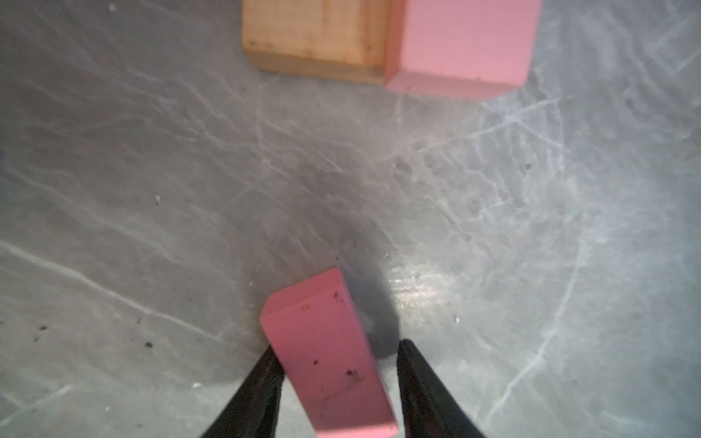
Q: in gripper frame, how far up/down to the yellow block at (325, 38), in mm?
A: 97 mm up
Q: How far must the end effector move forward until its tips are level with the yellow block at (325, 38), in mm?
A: 13 mm
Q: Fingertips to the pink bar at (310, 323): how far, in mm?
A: 25 mm
